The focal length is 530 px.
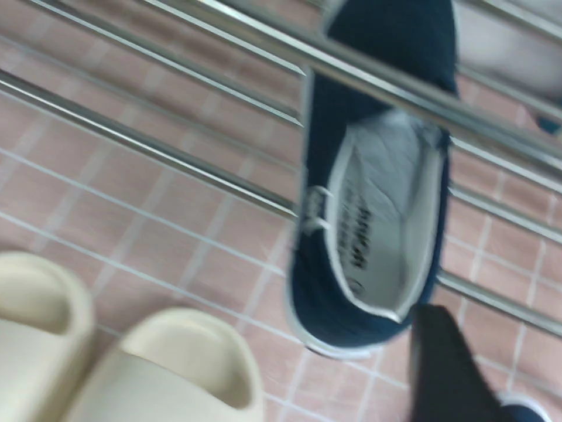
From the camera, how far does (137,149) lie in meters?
0.390

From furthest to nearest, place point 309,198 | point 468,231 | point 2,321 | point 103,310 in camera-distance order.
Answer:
1. point 468,231
2. point 103,310
3. point 2,321
4. point 309,198

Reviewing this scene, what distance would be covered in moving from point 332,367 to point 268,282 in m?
0.071

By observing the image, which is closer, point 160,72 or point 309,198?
point 309,198

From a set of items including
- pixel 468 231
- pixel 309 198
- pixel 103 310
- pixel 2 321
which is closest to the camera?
pixel 309 198

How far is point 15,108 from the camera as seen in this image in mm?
387

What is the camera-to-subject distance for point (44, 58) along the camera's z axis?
0.407m

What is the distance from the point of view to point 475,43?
43.4cm

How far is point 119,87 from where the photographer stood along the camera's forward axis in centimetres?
40.8

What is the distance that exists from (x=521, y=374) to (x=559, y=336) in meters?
0.044

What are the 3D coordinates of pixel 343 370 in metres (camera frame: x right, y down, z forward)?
(0.041, 0.106, 0.352)

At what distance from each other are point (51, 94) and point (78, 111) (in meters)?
0.023

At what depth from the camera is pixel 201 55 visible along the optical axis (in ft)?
1.410

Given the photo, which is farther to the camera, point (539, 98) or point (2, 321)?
point (539, 98)

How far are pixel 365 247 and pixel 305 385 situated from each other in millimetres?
134

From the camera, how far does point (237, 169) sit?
0.397 metres

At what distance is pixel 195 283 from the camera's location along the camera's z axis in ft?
1.177

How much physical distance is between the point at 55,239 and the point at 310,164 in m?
0.203

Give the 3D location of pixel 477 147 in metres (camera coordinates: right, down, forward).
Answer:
(0.160, -0.052, 0.432)

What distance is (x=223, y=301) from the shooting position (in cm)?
35.7

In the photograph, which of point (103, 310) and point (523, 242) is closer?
point (103, 310)

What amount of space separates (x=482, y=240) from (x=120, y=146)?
0.919 feet

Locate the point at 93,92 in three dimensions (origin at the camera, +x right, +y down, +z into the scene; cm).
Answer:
(-14.1, -8.9, 40.3)
